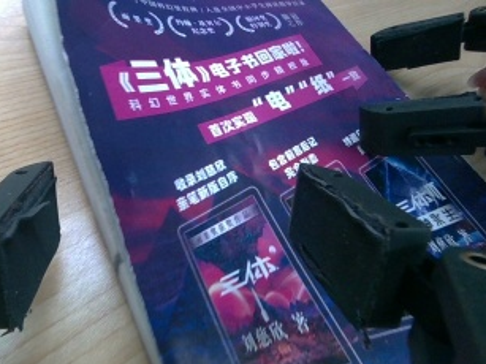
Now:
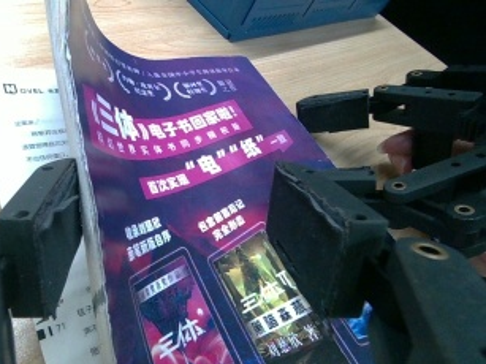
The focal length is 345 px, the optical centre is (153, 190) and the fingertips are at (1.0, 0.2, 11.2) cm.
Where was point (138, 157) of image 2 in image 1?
[196, 103]
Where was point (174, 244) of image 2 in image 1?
[242, 184]
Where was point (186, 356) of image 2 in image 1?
[255, 292]
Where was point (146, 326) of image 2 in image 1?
[202, 268]
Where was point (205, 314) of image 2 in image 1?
[278, 251]
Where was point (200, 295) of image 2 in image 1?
[272, 233]
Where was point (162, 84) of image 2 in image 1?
[223, 19]
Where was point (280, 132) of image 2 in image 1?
[353, 68]
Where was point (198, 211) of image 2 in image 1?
[268, 149]
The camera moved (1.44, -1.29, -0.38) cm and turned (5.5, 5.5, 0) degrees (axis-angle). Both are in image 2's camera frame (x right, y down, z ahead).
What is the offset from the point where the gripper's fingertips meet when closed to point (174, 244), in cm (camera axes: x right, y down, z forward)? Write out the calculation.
In image 1: (242, 184)
Lens distortion: small
Without the rotation = (242, 184) rotated by (-5.5, -5.5, 0) degrees = (208, 217)
Shift in x = 208 - 174 = 34 px
Pixels from centre = 208 - 153 = 55 px
Depth = (focal length × move right - pixels from centre × move ahead) / shift = (345 × 1.44 - 55 × (-0.38)) / 34 = (496.8 - (-20.9)) / 34 = 517.7 / 34 = 15.2 cm
Right of the camera = (x - centre x) × depth / focal length = (174 - 153) × 15.2 / 345 = 0.9 cm
Down from the camera = (y - centre y) × depth / focal length = (244 - 190) × 15.2 / 345 = 2.4 cm
From the fingertips = (right, down, depth) - fingertips = (0.9, 2.4, 15.2) - (1.0, 0.2, 11.2) = (-0.1, 2.2, 4.0) cm
If I closed now, would that point be between the fingertips? no
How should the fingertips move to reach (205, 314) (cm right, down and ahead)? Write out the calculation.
In image 1: (278, 251)
Lens distortion: small
Without the rotation = (278, 251) rotated by (-5.5, -5.5, 0) degrees = (244, 284)
Shift in x = 244 - 205 = 39 px
Pixels from centre = 244 - 153 = 91 px
Depth = (focal length × move right - pixels from centre × move ahead) / shift = (345 × 1.44 - 91 × (-0.38)) / 39 = (496.8 - (-34.58)) / 39 = 531.38 / 39 = 13.6 cm
Right of the camera = (x - centre x) × depth / focal length = (205 - 153) × 13.6 / 345 = 2.0 cm
Down from the camera = (y - centre y) × depth / focal length = (314 - 190) × 13.6 / 345 = 4.9 cm
From the fingertips = (right, down, depth) - fingertips = (2.0, 4.9, 13.6) - (1.0, 0.2, 11.2) = (1.0, 4.7, 2.4) cm
If I closed now, would that point be between the fingertips? no
